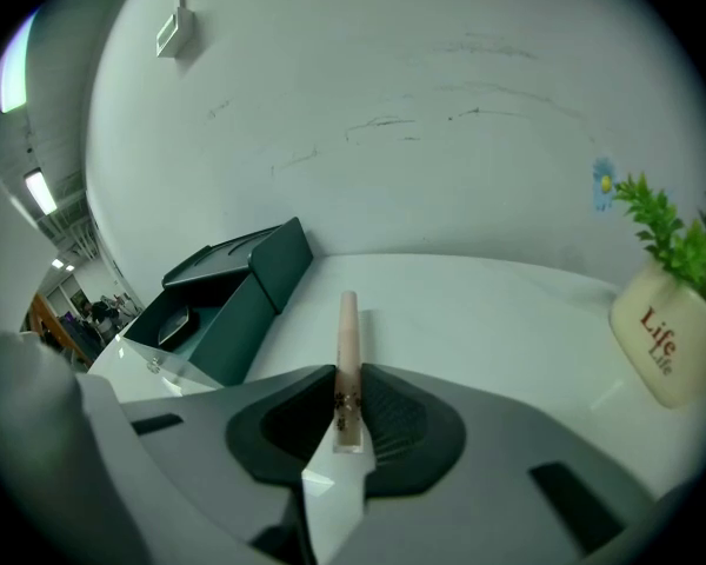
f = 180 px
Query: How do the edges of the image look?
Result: Curved and dark at the corners, like a fisheye view
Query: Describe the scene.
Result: A gripper holds a slim pinkish tube above a glossy white table against a scuffed pale wall. A dark green box with an open compartment sits on the left, and a cream pot with green leaves and a blue flower is on the right. Part of a larger room with ceiling lights is visible at the far left.
Query: the depth at the slim pink makeup tube seen at x=347, y=326, in m? No need to be exact.
Result: About 0.14 m
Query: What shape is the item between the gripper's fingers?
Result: Long, slim cylinder
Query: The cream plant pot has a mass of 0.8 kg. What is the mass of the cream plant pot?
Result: The cream plant pot has a mass of 0.8 kg.
